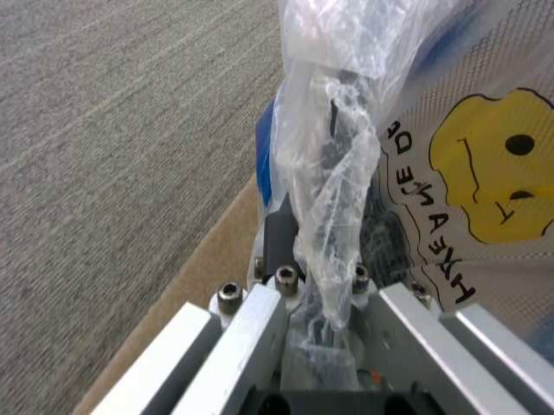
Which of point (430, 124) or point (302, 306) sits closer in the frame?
point (302, 306)

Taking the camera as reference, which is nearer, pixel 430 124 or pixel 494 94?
pixel 494 94

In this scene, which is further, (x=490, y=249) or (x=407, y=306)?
(x=490, y=249)

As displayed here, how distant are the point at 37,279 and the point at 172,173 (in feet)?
0.673

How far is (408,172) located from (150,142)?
414 millimetres

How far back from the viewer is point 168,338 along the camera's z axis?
0.075 metres

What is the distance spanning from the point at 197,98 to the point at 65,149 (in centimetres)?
23.0

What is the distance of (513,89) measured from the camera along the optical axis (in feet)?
0.543

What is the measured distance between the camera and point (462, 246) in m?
0.217

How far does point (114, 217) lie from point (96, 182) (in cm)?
5.5

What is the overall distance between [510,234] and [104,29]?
2.288 ft

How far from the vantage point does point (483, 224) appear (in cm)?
20.3

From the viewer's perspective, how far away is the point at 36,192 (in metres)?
0.386

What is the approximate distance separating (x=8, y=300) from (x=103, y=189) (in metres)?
0.147

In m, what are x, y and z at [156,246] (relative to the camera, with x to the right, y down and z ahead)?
(-0.175, 0.041, 0.403)

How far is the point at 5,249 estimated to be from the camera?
346 millimetres

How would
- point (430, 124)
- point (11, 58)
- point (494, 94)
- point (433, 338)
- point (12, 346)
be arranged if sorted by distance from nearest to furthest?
point (433, 338), point (494, 94), point (430, 124), point (12, 346), point (11, 58)

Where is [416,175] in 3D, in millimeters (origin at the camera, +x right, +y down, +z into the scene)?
(111, -20, 223)

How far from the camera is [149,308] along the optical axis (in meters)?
0.365

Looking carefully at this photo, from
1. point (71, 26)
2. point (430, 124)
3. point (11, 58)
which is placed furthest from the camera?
point (71, 26)

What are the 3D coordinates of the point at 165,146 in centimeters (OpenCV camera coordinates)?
(-19.3, -8.1, 48.1)

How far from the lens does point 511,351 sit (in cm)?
6.9

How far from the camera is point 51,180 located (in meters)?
0.400
